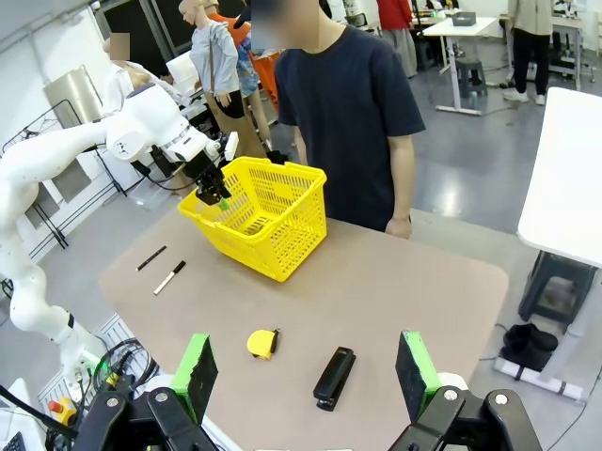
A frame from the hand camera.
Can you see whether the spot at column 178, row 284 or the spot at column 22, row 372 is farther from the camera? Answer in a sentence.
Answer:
Comparing how far the spot at column 178, row 284 and the spot at column 22, row 372 are from the camera, the farther is the spot at column 22, row 372.
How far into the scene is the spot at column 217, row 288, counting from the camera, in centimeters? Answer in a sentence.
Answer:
The depth of the spot at column 217, row 288 is 97 centimetres.
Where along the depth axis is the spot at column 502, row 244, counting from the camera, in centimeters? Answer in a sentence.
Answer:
The spot at column 502, row 244 sits 164 centimetres from the camera.
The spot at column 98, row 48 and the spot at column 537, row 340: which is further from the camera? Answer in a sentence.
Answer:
Of the pair the spot at column 98, row 48 and the spot at column 537, row 340, the one farther out is the spot at column 98, row 48.
